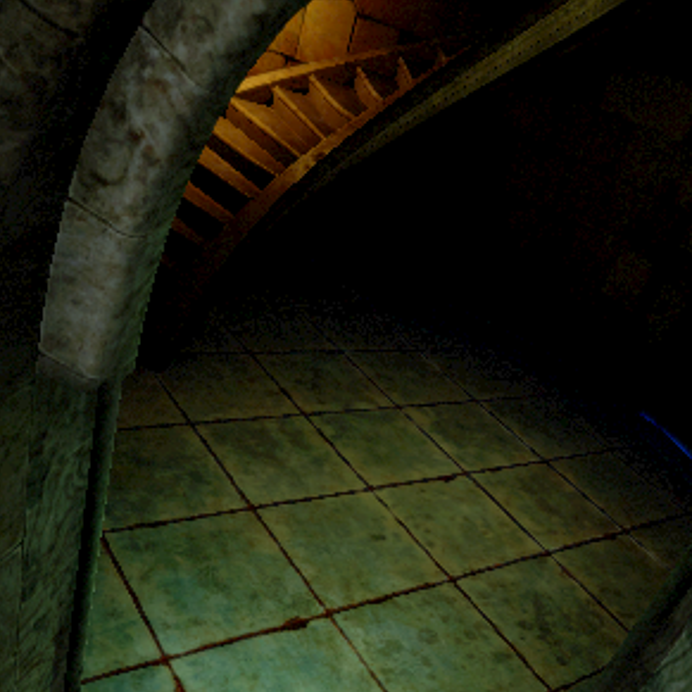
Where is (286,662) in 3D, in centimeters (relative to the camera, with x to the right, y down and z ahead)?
(-35, 192, 433)

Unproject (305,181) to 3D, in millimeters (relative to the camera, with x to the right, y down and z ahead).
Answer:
(-339, -1417, 7453)

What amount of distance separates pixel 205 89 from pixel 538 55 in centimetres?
689

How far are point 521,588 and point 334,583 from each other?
5.09 feet

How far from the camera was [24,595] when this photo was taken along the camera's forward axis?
166 cm

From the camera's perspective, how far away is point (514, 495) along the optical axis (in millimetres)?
6782

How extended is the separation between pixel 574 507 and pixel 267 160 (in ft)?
14.9

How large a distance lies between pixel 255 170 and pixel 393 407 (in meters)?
2.69

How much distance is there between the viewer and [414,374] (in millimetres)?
8500

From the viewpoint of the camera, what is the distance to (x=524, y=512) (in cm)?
657

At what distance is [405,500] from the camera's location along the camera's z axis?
6228 mm

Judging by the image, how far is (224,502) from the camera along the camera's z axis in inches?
219

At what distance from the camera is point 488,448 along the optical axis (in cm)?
746

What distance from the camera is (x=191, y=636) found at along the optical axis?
4.34m

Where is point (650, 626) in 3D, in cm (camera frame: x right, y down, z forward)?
(76, 70, 176)

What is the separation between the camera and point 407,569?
5421 millimetres
